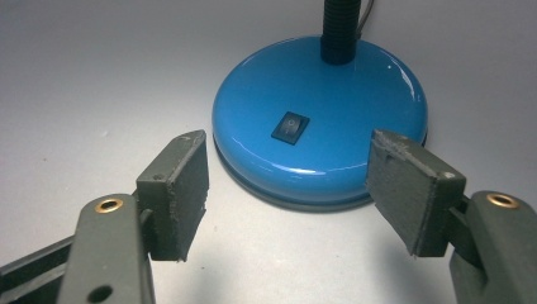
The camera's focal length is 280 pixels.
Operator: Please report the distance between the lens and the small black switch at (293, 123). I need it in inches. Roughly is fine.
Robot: About 6 in
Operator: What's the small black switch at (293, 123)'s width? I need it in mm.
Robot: About 15 mm
